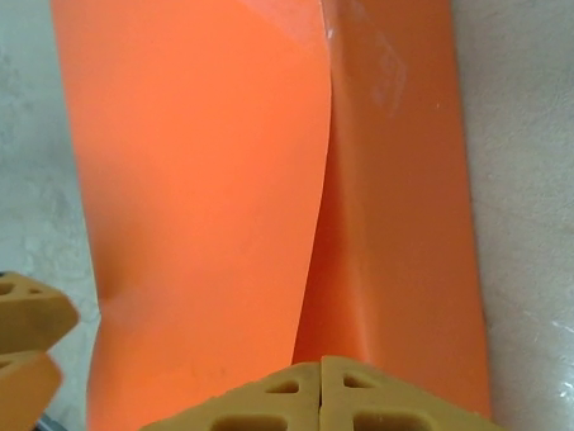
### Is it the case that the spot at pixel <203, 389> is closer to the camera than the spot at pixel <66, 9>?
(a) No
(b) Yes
b

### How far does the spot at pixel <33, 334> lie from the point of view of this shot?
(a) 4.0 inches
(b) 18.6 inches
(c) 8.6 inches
c

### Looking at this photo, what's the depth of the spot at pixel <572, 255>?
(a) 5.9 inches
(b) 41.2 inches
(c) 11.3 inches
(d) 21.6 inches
a

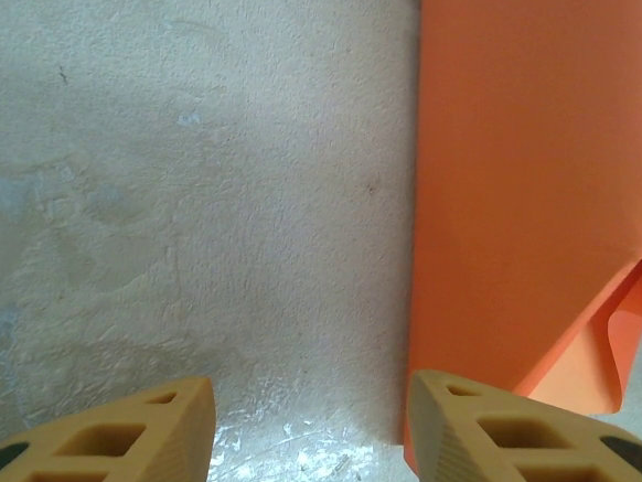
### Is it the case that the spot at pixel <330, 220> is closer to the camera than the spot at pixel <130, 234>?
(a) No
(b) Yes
a

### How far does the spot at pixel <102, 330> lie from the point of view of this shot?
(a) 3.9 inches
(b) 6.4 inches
a

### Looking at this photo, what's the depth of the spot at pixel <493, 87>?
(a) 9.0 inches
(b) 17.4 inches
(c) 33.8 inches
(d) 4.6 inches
d

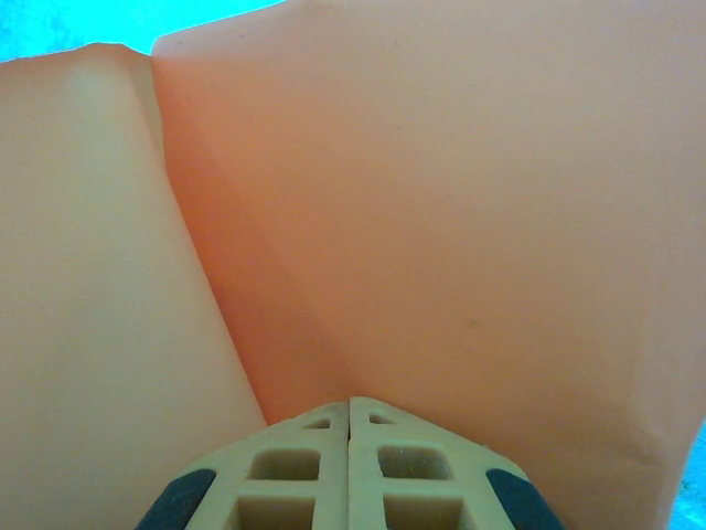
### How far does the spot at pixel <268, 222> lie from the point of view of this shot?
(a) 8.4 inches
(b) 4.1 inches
b

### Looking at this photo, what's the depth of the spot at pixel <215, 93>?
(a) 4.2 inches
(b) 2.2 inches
a

